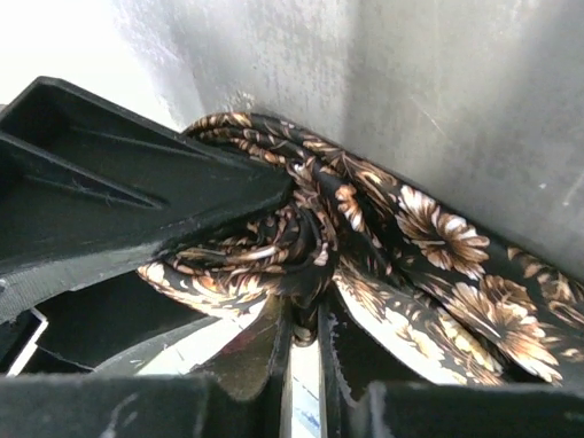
What is the Euclidean distance between the surface at (419, 223) and the surface at (197, 25)? Answer in a sentence.
=> The surface at (419, 223) and the surface at (197, 25) sit about 3.4 in from each other.
nearer the camera? the surface at (13, 201) or the surface at (419, 223)
Answer in a sentence.
=> Depth-wise, of the surface at (13, 201) and the surface at (419, 223), the nearer is the surface at (419, 223).
Is the surface at (430, 224) more distant from the camera than 1.6 in? Return a boolean.
=> True
quick check: the surface at (492, 72) or the surface at (41, 174) closer to cam? Answer in a sentence.
=> Looking at the surface at (492, 72) and the surface at (41, 174), what sits nearer the lens is the surface at (492, 72).
camera to the surface at (98, 333) distance pls
Answer in a sentence.
=> The surface at (98, 333) is at a depth of 6.1 in.
How far is the surface at (41, 174) from the surface at (430, 224)? Answer in a sentence.
=> Measured point to point, the surface at (41, 174) and the surface at (430, 224) are 4.2 in apart.
So is the surface at (197, 25) further from the camera than 3 in, would you say? Return a boolean.
=> True
